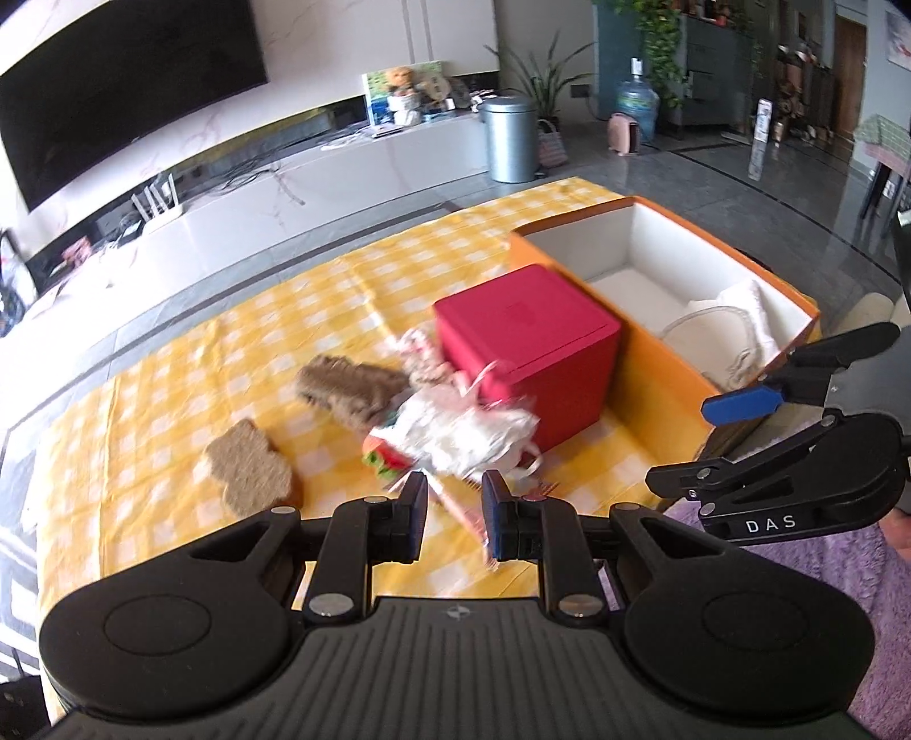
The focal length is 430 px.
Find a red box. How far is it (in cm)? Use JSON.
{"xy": [552, 340], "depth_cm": 31.8}
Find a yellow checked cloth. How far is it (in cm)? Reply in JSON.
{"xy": [121, 486], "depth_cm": 39.4}
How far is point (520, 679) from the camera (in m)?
0.046
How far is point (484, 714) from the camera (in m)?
0.040
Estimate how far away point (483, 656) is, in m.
0.050
